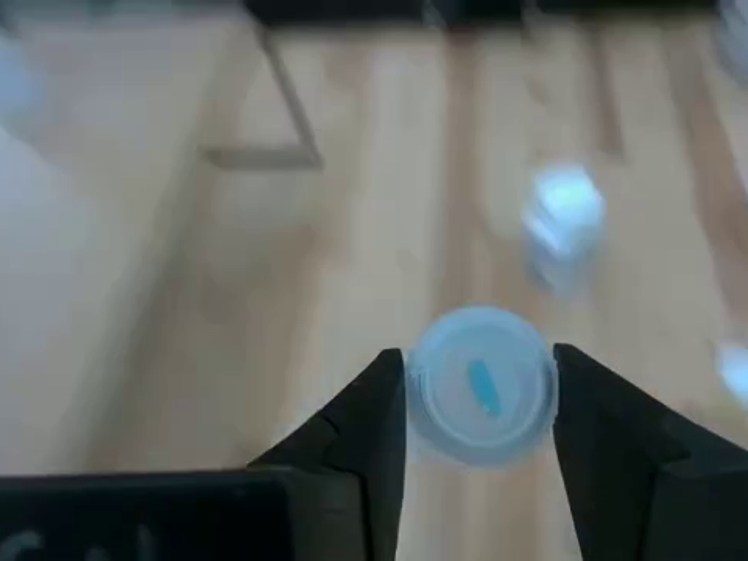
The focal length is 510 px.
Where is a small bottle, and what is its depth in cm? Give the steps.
Pixel: (479, 387)
Edges: (482, 307), (482, 465)
Size in the image = 465 - 307 = 158 px
Physical size ≈ 3.1 cm
Distance from the camera = focal length * physical size / size in the image = 510 * 3.1 / 158 = 10.0 cm
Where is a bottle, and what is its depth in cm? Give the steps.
Pixel: (564, 218)
Edges: (524, 229), (602, 229)
Size in the image = 602 - 524 = 78 px
Physical size ≈ 5.2 cm
Distance from the camera = focal length * physical size / size in the image = 510 * 5.2 / 78 = 34.0 cm
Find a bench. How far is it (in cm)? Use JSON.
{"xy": [150, 279], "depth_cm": 43.0}
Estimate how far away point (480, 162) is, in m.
0.46
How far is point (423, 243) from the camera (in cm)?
42.2
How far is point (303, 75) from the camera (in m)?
0.55
